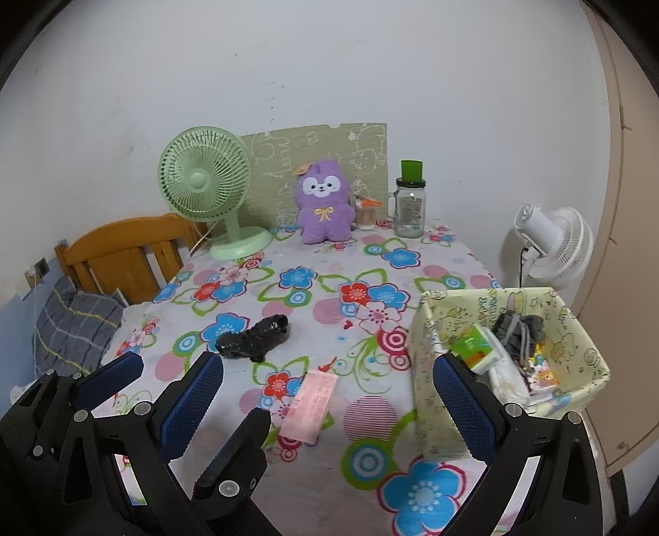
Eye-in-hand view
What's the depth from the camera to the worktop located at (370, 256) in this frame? 532 mm
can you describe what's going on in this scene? a table with a colourful flowery cover stands against a white wall, with a green fan, a purple plush toy, a jar and a patterned bin of odds and ends on it. there's a wooden chair or bed frame with a plaid cushion on the left and a white fan on the right. black gripper jaws with blue pads reach in from the bottom.
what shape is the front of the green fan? round
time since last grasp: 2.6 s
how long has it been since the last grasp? 2.6 s
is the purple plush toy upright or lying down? it's sitting upright at the back of the table.
